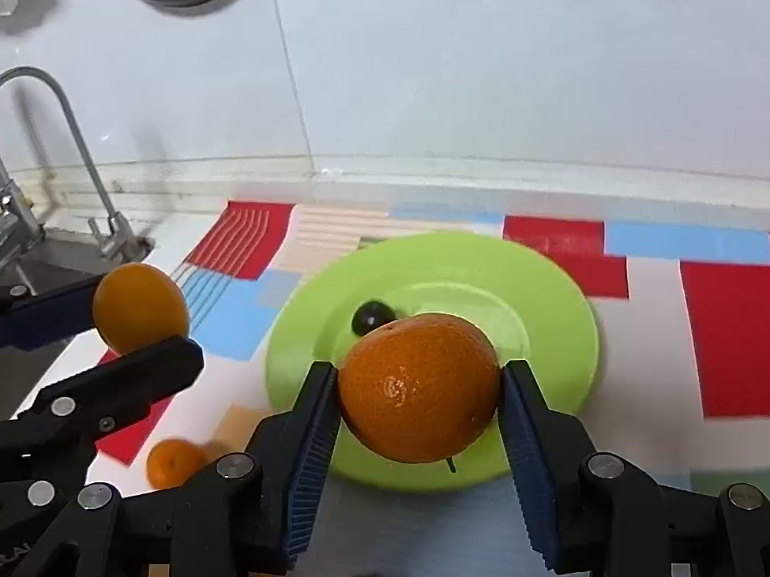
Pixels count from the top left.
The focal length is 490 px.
If the dark fruit at 373,307 is pushed straight away from the small orange at 137,293, which way does the dark fruit at 373,307 slide in the image, left or right? -> right
A gripper sweeps horizontally across the image from the right edge to the left edge. Which does it pass first, the dark fruit at 373,307 or the small orange at 137,293? -> the dark fruit
